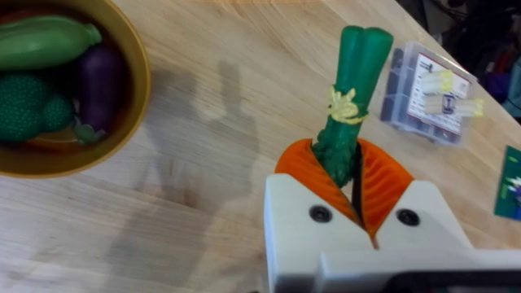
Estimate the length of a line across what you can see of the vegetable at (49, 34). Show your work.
Actual size ≈ 3.9 cm
Opposite edges: (49, 16), (51, 66)
Size in the image = √((51 - 49)² + (66 - 16)²) = 50 px
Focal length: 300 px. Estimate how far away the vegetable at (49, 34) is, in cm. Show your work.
Distance from the camera = focal length × actual size / size in the image = 300 × 3.9 / 50 = 23.4 cm
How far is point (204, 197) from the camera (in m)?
0.353
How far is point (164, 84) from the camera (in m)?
0.331
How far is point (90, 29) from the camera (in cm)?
25.6
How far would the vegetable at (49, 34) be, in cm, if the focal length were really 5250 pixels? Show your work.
Distance from the camera = focal length × actual size / size in the image = 5250 × 3.9 / 50 = 409.5 cm
